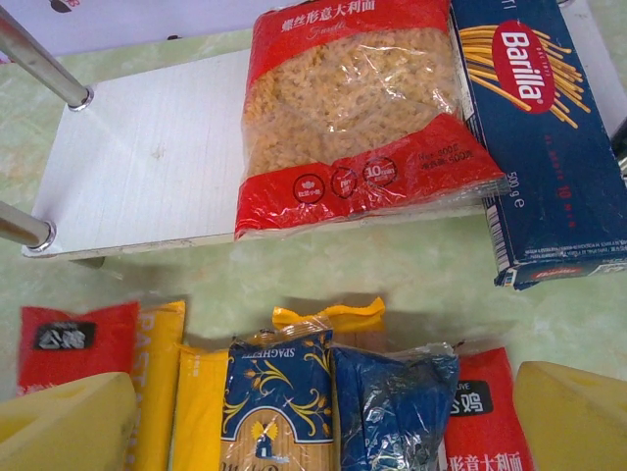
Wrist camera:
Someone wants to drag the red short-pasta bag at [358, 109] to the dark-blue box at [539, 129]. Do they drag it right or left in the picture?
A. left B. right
B
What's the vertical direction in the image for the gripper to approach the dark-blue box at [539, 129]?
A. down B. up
B
